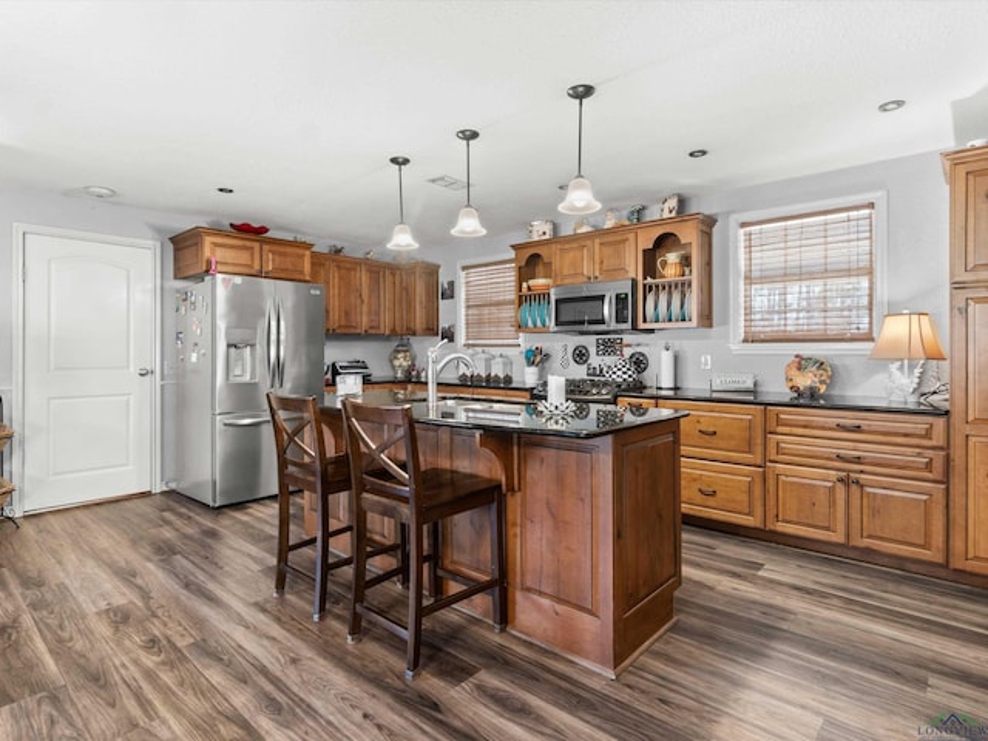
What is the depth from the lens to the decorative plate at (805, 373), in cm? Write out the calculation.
Edge pixels: (784, 375), (832, 375)
True size parallel to the image plane ≈ 31.7 cm
Apparent size = 832 - 784 = 48 px
Focal length ≈ 570 px
Depth = focal length · true size / apparent size = 570 · 31.7 / 48 = 376.4 cm
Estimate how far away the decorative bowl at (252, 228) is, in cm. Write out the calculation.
Edge pixels: (228, 225), (269, 231)
True size parallel to the image plane ≈ 35.3 cm
Apparent size = √((269 - 228)² + (231 - 225)²) = 41 px
Depth = focal length · true size / apparent size = 570 · 35.3 / 41 = 490.8 cm
